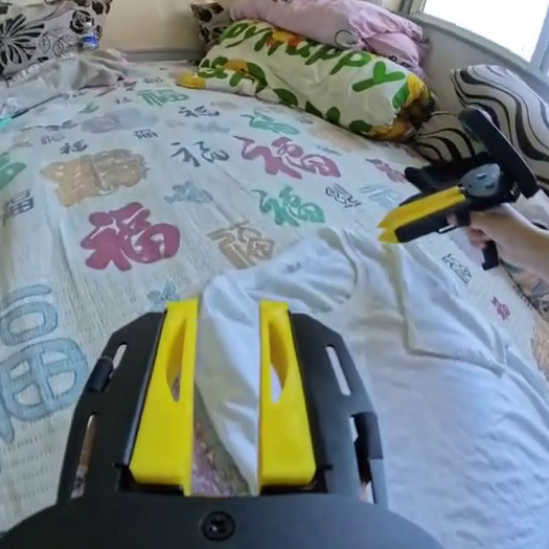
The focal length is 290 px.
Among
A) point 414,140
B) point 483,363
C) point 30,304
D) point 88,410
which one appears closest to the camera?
point 88,410

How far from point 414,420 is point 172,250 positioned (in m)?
0.343

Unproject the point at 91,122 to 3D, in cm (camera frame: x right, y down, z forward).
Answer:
(-43.8, -39.1, 58.5)

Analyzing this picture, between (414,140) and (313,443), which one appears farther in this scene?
(414,140)

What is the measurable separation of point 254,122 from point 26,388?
0.769 m

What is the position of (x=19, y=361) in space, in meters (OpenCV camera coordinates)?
(-0.230, 0.077, 0.193)

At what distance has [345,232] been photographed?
449 millimetres

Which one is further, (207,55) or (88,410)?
(207,55)

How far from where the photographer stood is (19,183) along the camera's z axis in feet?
1.146

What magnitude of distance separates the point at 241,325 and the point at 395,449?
0.665ft

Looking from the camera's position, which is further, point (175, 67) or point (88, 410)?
point (175, 67)

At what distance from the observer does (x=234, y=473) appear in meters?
0.200

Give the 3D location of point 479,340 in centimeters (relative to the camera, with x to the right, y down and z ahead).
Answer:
(31.6, 9.2, 38.7)

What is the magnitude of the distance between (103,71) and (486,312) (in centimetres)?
130.3

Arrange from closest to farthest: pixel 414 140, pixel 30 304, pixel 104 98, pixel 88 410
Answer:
pixel 88 410 → pixel 30 304 → pixel 104 98 → pixel 414 140

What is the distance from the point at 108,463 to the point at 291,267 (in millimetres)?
330

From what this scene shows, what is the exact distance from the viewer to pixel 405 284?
0.410 metres

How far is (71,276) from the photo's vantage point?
27.6cm

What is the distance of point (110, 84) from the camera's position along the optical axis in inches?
32.58

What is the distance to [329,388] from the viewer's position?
0.269 feet

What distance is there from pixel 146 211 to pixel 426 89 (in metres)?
1.126

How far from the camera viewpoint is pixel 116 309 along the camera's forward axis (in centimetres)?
27.0

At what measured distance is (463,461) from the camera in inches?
9.87
